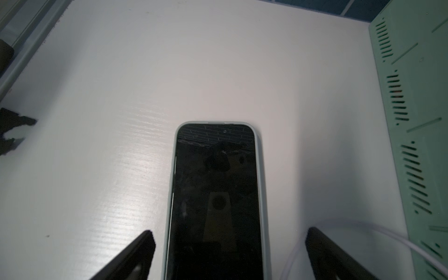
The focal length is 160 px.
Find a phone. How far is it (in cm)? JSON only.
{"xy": [215, 244], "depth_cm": 12.1}
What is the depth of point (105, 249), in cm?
12.0
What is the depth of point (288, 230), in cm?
13.6
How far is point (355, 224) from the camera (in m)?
0.143
